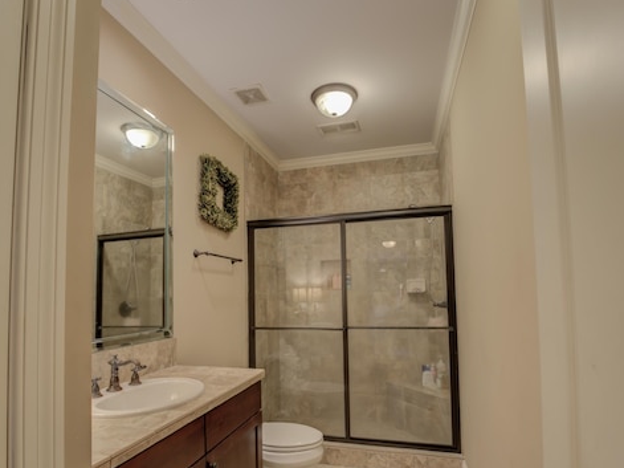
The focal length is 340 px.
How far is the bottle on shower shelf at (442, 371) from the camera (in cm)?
268.8
